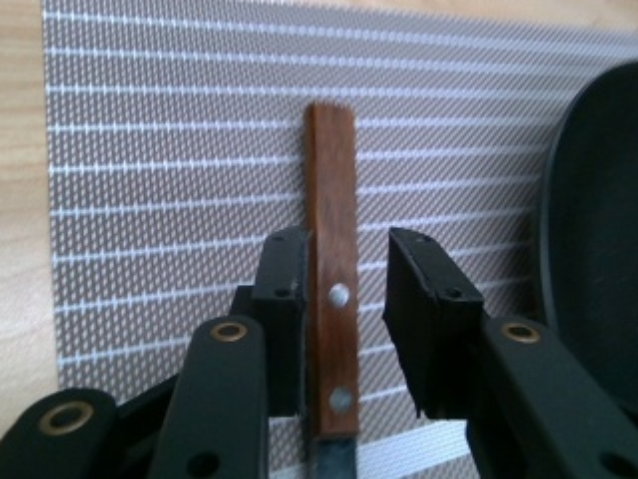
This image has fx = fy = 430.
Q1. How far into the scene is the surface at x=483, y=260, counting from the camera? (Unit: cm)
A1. 16

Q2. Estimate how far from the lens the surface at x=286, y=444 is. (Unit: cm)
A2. 11

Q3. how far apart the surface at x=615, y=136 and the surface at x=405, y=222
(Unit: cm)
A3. 10

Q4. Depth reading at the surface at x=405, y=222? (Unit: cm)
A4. 15

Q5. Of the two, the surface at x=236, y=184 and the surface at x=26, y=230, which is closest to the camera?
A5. surface at x=26, y=230

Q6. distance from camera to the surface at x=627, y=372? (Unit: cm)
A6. 15

